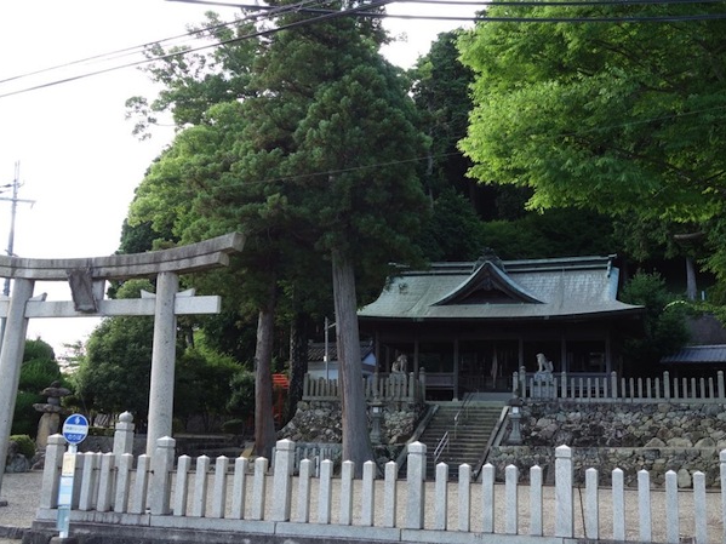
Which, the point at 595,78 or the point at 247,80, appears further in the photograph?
the point at 247,80

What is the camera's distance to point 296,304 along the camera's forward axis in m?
25.7

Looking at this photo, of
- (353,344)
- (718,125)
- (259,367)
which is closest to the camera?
(718,125)

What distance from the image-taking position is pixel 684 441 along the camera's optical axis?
20350mm

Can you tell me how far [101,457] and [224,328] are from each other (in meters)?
27.4

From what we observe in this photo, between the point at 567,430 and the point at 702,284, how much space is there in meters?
27.0

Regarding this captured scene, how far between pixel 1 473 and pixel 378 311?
1622 cm

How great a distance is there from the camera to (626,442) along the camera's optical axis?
21128 millimetres

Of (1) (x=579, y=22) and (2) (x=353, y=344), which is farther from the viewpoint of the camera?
(2) (x=353, y=344)

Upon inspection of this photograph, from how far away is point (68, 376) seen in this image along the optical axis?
1229 inches

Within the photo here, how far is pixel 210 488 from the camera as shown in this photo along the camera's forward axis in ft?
44.3

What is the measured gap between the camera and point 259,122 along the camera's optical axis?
20056mm

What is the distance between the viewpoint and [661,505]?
1261 cm

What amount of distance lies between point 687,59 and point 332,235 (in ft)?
33.0

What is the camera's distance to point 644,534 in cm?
743

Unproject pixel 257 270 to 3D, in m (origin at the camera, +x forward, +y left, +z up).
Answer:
(22.23, 3.12, 0.04)

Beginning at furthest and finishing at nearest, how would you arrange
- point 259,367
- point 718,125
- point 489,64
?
1. point 259,367
2. point 489,64
3. point 718,125

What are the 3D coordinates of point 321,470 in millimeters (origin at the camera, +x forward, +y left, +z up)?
(8507, 467, -2250)

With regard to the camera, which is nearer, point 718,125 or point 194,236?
point 718,125

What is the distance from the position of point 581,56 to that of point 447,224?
30373mm

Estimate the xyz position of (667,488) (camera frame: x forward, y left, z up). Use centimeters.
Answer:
(755, -305, -218)

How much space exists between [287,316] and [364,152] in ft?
44.7

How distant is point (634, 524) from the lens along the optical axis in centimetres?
983
